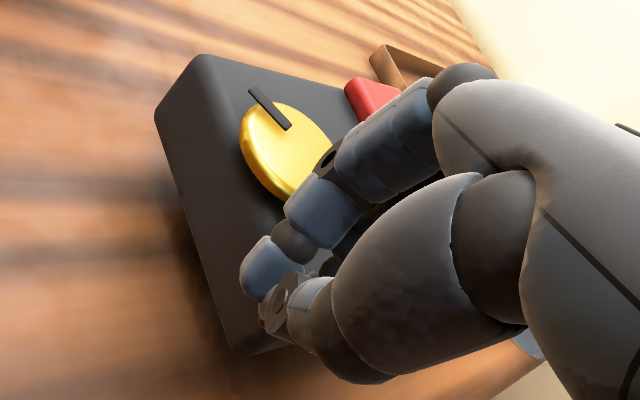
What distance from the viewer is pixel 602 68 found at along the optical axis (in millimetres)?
812

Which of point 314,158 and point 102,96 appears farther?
point 102,96

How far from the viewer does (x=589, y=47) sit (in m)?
0.825

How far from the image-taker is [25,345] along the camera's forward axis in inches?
7.25

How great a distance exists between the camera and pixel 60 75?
0.853 ft

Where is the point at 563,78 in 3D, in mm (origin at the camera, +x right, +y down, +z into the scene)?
(411, -205, 852)

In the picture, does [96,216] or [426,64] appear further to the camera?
[426,64]

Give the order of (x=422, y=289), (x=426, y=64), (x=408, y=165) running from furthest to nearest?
(x=426, y=64) → (x=408, y=165) → (x=422, y=289)

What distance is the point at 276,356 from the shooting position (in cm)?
25.6

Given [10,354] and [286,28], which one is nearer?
[10,354]

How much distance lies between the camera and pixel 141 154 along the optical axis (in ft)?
0.879

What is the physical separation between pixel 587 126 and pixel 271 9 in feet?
1.397

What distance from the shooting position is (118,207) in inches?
9.49

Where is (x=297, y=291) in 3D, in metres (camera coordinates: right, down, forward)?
(-0.005, 0.022, 0.122)

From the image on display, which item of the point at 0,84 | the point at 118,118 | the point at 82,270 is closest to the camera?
the point at 82,270

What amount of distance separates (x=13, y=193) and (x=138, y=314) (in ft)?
0.238

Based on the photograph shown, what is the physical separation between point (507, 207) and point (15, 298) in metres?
0.189

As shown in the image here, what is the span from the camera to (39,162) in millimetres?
226

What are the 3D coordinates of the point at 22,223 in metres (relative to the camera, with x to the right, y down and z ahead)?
(-0.122, 0.010, 0.207)

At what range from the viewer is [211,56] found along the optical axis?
0.740ft

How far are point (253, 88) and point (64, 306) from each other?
115 mm

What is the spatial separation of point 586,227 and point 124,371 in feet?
0.632

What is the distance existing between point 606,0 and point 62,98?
0.853m
